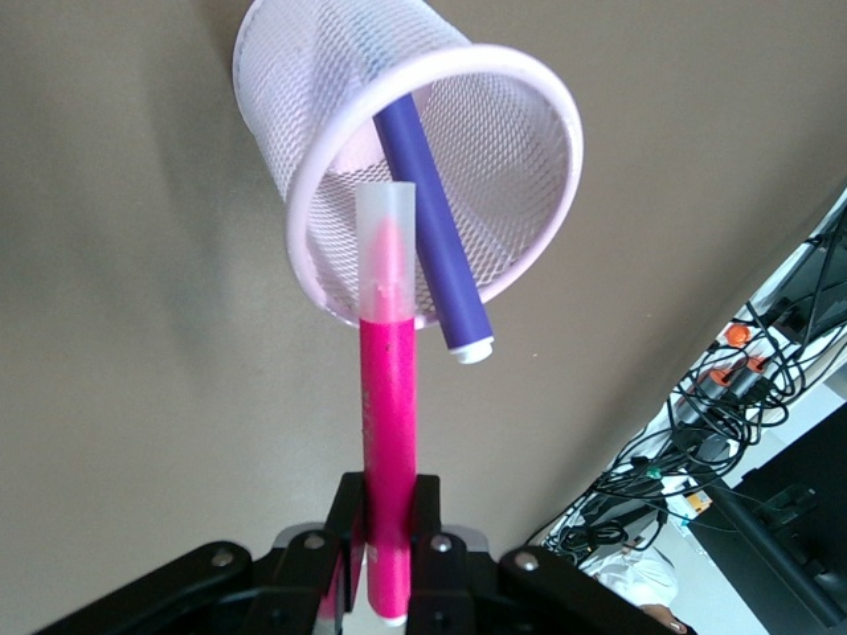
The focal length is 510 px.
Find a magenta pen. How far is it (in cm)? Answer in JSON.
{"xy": [384, 204], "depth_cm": 12.2}
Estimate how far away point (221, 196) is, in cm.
21.6
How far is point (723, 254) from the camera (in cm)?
46.5
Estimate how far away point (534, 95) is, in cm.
13.6
